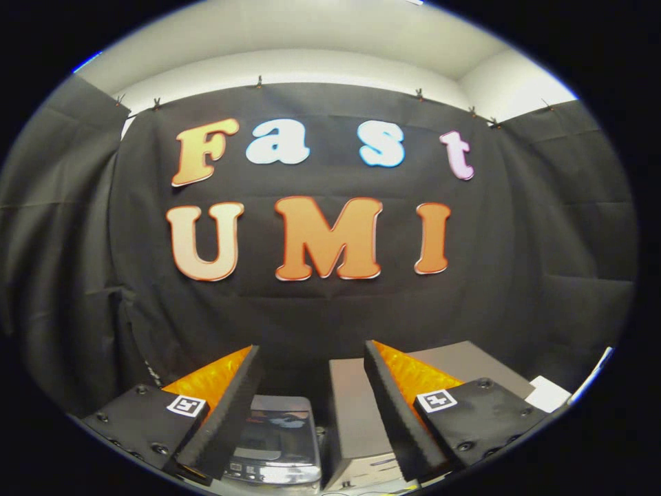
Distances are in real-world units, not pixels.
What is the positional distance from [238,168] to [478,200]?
1000 millimetres

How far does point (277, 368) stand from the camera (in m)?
0.751

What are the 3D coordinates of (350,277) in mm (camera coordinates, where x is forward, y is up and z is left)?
(766, -114, -70)

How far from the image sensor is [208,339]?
2.419ft

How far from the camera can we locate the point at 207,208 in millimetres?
726

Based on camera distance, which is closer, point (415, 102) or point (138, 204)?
point (138, 204)

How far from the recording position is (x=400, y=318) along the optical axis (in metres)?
0.793

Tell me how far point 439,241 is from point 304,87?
3.105 feet

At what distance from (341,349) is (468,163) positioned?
1.065 m

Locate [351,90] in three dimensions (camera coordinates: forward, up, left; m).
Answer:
(0.776, 0.817, -0.114)

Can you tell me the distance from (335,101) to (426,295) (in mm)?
985

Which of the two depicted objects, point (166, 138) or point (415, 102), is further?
point (415, 102)

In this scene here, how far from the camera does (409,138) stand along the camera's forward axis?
798 mm

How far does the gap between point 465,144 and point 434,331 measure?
98.6 cm

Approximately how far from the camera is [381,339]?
788mm

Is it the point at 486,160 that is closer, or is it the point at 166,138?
the point at 166,138

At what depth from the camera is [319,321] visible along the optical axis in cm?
76.1

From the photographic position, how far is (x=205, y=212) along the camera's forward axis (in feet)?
2.379

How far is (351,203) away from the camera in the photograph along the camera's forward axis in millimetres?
759

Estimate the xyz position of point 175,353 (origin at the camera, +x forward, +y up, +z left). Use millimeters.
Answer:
(726, -537, 686)

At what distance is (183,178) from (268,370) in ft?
3.108
